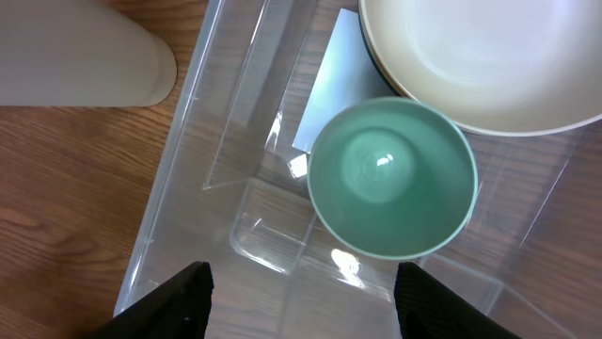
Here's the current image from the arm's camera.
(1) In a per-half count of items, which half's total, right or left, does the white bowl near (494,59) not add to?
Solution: left
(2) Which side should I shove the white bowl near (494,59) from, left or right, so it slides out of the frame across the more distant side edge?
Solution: right
